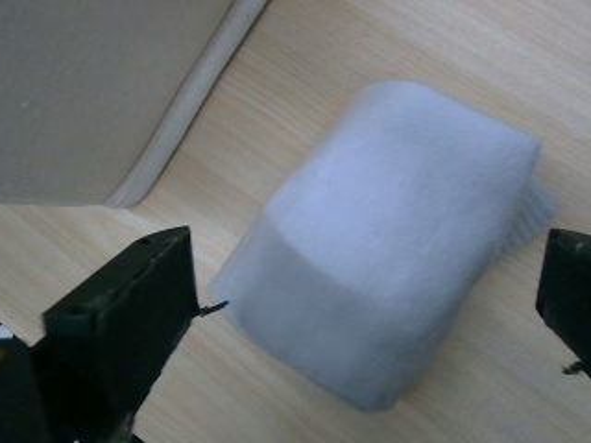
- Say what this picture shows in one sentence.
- A wrist camera view of a folded pale cloth on a wood-grain surface between two dark gripper fingers, with part of a greyish object in the top left corner.
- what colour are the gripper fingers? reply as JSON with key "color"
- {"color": "black"}
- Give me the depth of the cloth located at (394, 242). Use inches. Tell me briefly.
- That's 4.4 in.
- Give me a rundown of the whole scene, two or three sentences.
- A folded whitish cloth lies on a light wood-grain surface, with a bit of ribbed fabric showing at its right edge. Dark gripper fingers come in from the left and right sides. Part of a smooth greyish object with a raised edge is visible at the top left.
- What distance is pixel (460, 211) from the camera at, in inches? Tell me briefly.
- About 4.3 in.
